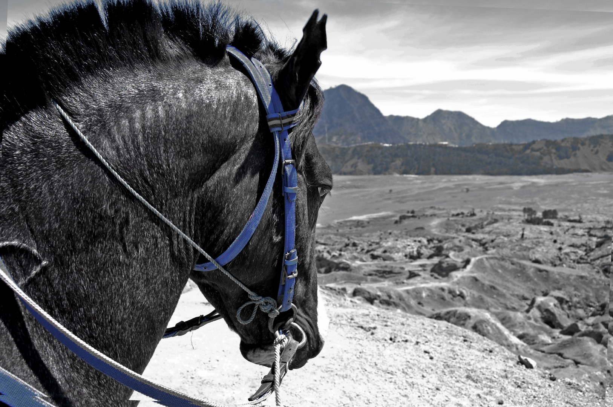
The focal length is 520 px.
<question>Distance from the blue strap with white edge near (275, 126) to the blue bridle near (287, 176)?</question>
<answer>8.9 cm</answer>
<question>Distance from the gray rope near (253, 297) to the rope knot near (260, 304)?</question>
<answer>3.4 cm</answer>
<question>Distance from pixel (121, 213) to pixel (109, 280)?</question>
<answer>10.0 cm</answer>
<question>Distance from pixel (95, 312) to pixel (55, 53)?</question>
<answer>38.6 cm</answer>
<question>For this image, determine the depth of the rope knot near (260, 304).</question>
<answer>98.7 cm</answer>
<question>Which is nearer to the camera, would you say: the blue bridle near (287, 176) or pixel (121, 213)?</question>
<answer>pixel (121, 213)</answer>
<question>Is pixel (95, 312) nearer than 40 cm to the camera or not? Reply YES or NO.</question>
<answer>NO</answer>
